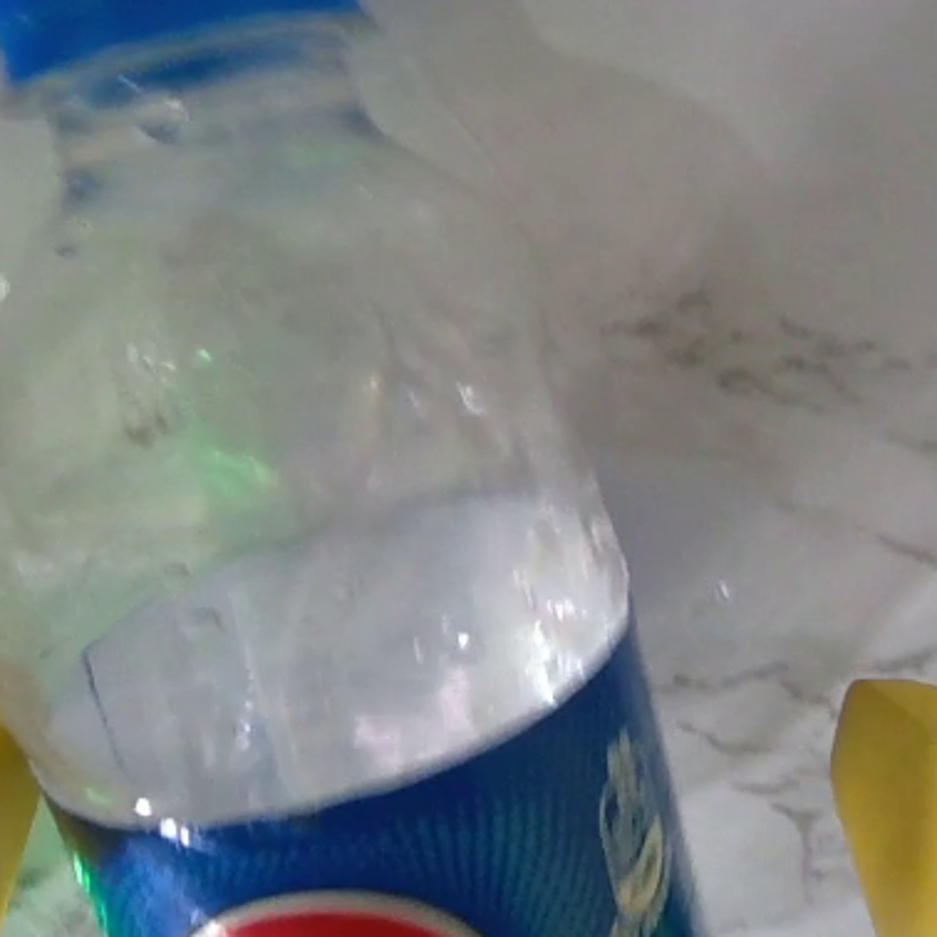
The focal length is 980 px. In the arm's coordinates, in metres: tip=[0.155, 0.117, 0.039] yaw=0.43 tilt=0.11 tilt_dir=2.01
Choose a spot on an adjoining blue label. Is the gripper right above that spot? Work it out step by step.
Adjoining blue label: pixel (442, 876)
Where the gripper would land: (439, 726)
Error right in the picture ≈ 0.000 m
Error up in the picture ≈ 0.001 m
Picture right, in the arm's axes = (cos(yaw), sin(yaw)) = (cos(0.43), sin(0.43)) = (0.909, 0.417)
Picture up, in the arm's axes = (-sin(yaw), cos(yaw)) = (-0.417, 0.909)
Move = error right × picture right + error up × picture up = 0.000 × (0.909, 0.417) + 0.001 × (-0.417, 0.909) = (0.000, 0.001) m
New position = tip + move = (0.155, 0.117) + (0.000, 0.001) = (0.155, 0.118) m
Distance to move = √(0.000² + 0.001²) = 0.001 m
Lined up (within 0.02 m)? 0.001 < 0.02, so yes
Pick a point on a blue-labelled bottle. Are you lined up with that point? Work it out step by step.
Blue-labelled bottle: pixel (281, 571)
Where the gripper would land: (439, 726)
Error right in the picture ≈ -0.012 m
Error up in the picture ≈ 0.023 m
Picture right, in the arm's axes = (cos(yaw), sin(yaw)) = (cos(0.43), sin(0.43)) = (0.909, 0.417)
Picture up, in the arm's axes = (-sin(yaw), cos(yaw)) = (-0.417, 0.909)
Move = error right × picture right + error up × picture up = -0.012 × (0.909, 0.417) + 0.023 × (-0.417, 0.909) = (-0.020, 0.016) m
New position = tip + move = (0.155, 0.117) + (-0.020, 0.016) = (0.135, 0.133) m
Distance to move = √((-0.020)² + 0.016²) = 0.026 m
Lined up (within 0.02 m)? 0.026 ≥ 0.02, so no
